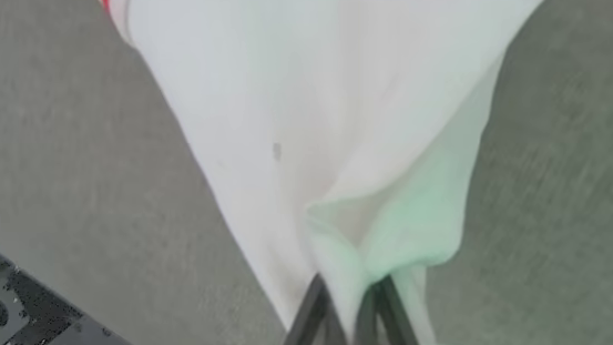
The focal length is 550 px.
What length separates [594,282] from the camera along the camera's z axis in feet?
0.408

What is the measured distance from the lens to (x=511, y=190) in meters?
0.128

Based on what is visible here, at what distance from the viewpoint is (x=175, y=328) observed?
18.2cm

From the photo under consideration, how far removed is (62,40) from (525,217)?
5.85 inches

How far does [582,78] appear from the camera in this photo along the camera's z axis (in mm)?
118

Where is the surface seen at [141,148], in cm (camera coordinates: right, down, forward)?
(-5.1, -0.7, 17.4)

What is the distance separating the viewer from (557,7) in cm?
11.8

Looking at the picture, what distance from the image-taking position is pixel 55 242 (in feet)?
0.654

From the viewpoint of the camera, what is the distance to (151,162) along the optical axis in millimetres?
173

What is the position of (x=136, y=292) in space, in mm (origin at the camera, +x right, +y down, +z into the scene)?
(-56, 40, 187)

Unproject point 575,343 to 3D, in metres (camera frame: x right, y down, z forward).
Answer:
(0.065, 0.041, 0.129)

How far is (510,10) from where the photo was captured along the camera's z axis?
0.107 meters

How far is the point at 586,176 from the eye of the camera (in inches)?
4.77
